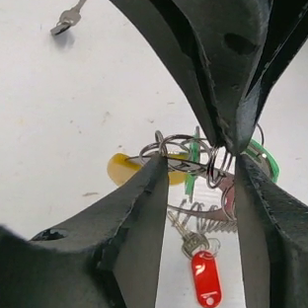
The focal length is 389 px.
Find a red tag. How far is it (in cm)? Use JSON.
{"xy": [204, 279], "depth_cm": 34.3}
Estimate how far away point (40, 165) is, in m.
0.40
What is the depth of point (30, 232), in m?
0.37
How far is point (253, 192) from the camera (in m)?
0.10
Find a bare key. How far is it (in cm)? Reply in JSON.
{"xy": [66, 18], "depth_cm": 48.4}
